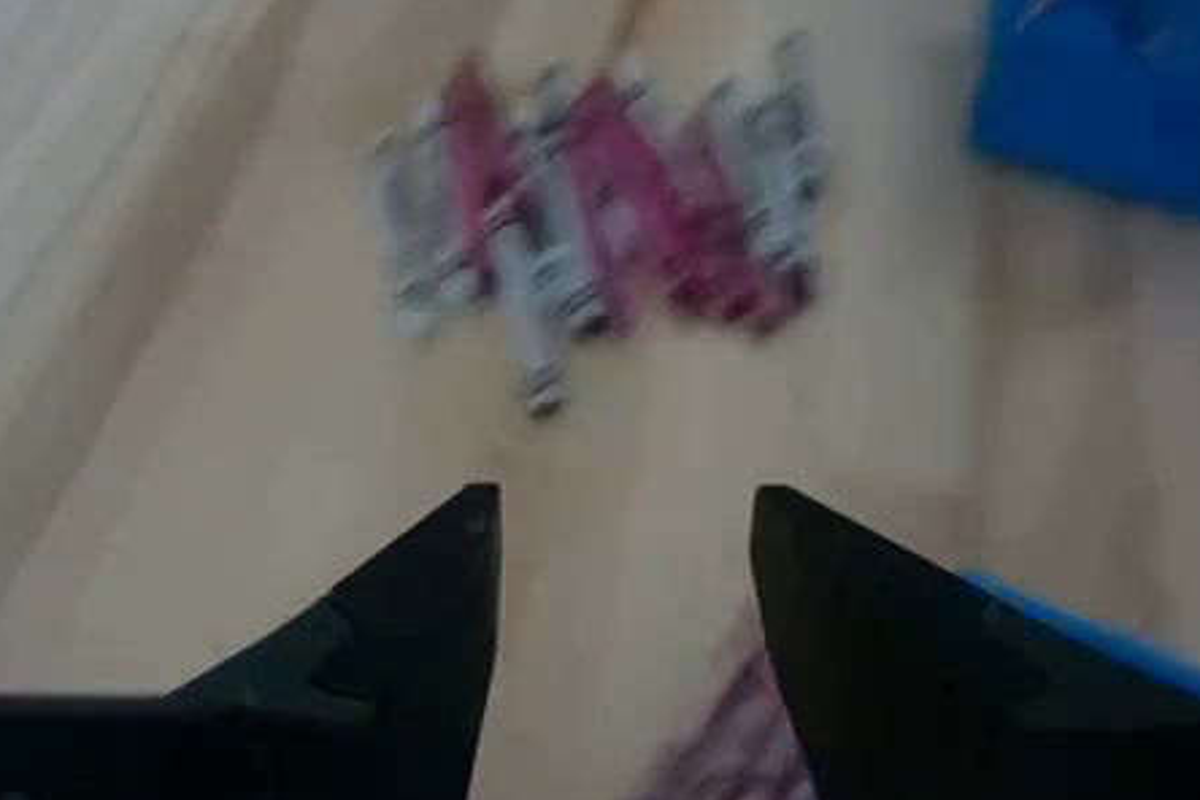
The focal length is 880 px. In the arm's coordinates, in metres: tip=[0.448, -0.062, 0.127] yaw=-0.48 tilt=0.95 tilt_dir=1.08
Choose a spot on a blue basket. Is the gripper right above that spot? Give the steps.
Blue basket: at (1193, 74)
Spot straight below the gripper: (591, 743)
Error right in the image ≈ 0.172 m
Error up in the image ≈ 0.164 m
Image right, in the arm's axes = (cos(yaw), sin(yaw)) = (cos(-0.48), sin(-0.48)) = (0.887, -0.462)
Image up, in the arm's axes = (-sin(yaw), cos(yaw)) = (0.462, 0.887)
Move = error right · image right + error up · image up = 0.172 · (0.887, -0.462) + 0.164 · (0.462, 0.887) = (0.228, 0.066) m
New position = tip + move = (0.448, -0.062) + (0.228, 0.066) = (0.676, 0.004) m
Length of the move = √(0.228² + 0.066²) = 0.237 m
Lined up (within 0.02 m)? 0.237 ≥ 0.02, so no
